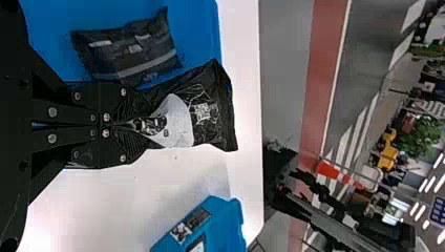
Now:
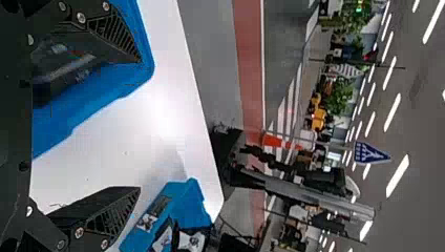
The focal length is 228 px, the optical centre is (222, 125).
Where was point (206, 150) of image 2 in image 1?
[256, 170]
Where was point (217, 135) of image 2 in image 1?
[270, 153]
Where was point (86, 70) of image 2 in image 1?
[154, 72]
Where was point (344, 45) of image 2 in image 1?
[440, 79]
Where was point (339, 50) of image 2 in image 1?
[431, 85]
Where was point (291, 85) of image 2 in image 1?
[361, 114]
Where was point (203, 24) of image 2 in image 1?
[277, 38]
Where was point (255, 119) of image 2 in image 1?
[313, 143]
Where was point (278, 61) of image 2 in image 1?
[352, 86]
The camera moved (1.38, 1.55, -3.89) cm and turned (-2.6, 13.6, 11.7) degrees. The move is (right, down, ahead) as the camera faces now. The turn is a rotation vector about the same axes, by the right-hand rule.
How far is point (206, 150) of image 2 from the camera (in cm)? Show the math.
In image 1: (256, 170)
Lens distortion: small
Corrected for the turn = (256, 170) rotated by (2.6, -13.6, -11.7) degrees = (209, 157)
Shift in y = 157 - 150 = 7 px, too small to triangulate
Depth: about 75.0 cm
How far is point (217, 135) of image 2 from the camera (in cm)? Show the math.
In image 1: (270, 153)
Lens distortion: small
Corrected for the turn = (270, 153) rotated by (2.6, -13.6, -11.7) degrees = (219, 137)
Shift in x = 219 - 217 = 2 px, too small to triangulate
Depth: about 228.1 cm
